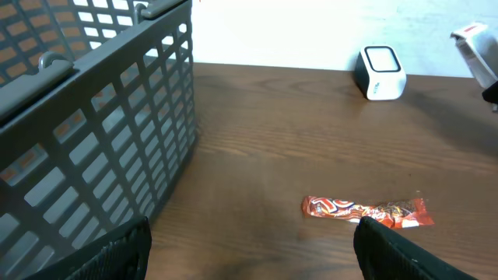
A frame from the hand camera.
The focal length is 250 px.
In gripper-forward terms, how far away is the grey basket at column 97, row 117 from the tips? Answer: Still 11.4 centimetres.
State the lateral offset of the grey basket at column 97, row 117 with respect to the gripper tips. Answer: Approximately 12.0 centimetres left.
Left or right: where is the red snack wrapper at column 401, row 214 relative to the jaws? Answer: Looks like right.
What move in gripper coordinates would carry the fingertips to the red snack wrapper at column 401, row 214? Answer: Go 22.9 centimetres right, 19.8 centimetres down and 22.3 centimetres forward.
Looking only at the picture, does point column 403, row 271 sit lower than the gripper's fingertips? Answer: Yep.
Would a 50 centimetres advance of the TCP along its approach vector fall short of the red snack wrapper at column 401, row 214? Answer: Nope.
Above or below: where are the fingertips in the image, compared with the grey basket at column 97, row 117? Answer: The fingertips appear below the grey basket at column 97, row 117 in the image.
